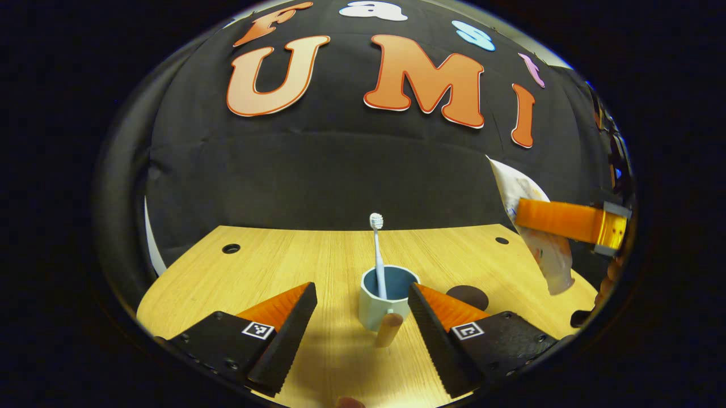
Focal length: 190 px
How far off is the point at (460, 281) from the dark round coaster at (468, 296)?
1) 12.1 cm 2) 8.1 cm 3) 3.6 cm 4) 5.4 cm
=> 4
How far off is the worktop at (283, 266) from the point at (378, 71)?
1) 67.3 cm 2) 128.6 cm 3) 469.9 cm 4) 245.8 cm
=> 1
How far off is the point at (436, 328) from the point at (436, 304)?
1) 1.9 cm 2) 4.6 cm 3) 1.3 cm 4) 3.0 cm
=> 4
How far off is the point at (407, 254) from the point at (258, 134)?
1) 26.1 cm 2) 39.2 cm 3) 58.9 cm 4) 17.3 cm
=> 3
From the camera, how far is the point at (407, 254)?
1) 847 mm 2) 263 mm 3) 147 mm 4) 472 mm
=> 4
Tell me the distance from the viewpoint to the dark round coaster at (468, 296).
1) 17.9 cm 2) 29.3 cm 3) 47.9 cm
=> 2
